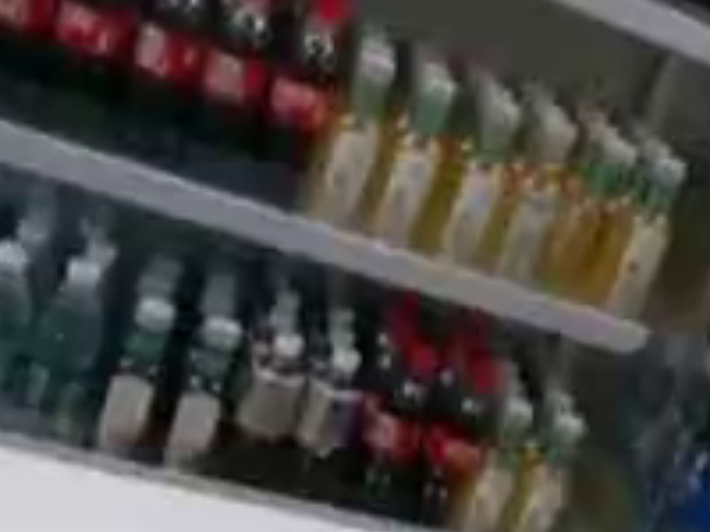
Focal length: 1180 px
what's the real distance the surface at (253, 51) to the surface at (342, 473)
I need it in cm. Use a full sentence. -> The segment joining the surface at (253, 51) and the surface at (342, 473) has a length of 49.9 cm.
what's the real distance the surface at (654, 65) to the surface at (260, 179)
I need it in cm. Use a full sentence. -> The segment joining the surface at (654, 65) and the surface at (260, 179) has a length of 64.0 cm.
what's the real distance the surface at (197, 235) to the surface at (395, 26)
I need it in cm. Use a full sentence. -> The segment joining the surface at (197, 235) and the surface at (395, 26) has a length of 37.3 cm.
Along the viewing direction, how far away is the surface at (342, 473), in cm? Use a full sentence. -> Seen from the camera, the surface at (342, 473) lies at a depth of 142.6 cm.
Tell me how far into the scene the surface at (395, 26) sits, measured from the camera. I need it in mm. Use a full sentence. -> The distance from the camera to the surface at (395, 26) is 1580 mm.
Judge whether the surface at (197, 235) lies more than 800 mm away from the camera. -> yep
